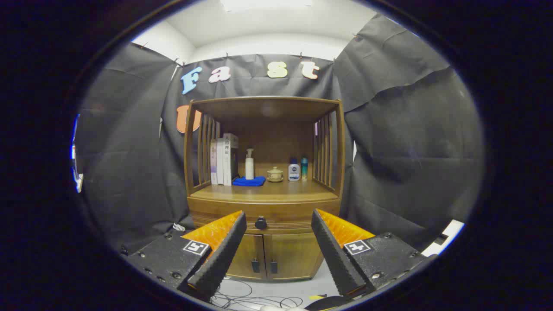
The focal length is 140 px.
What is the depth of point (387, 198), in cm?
62.6
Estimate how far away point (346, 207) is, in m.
1.03
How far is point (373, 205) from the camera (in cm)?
73.2
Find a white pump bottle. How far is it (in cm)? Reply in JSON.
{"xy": [249, 163], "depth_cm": 70.8}
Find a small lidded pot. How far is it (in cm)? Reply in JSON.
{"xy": [274, 175], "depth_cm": 69.0}
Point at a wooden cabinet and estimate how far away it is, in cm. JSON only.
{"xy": [263, 203], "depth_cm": 41.8}
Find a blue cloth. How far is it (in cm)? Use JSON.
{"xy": [249, 182], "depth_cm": 61.9}
